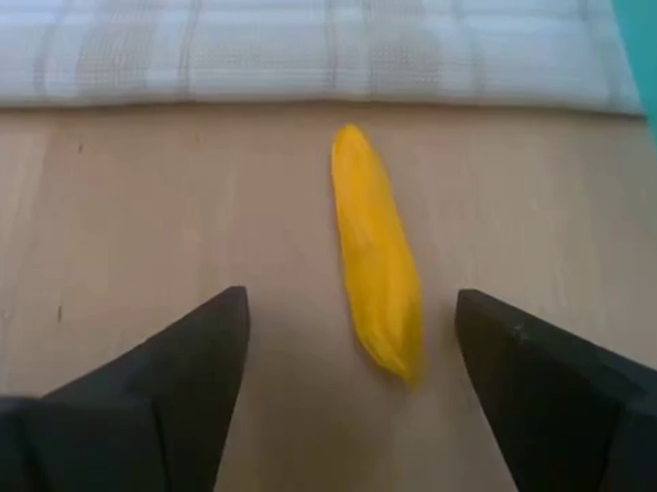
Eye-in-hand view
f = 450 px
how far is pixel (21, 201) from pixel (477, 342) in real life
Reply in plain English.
The distance is about 121 millimetres.
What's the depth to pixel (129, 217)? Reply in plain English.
It's roughly 116 millimetres from the lens.
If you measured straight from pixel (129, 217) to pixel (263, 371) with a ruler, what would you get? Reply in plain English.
Around 54 millimetres.
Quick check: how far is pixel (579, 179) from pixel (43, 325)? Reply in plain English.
Close to 148 millimetres.
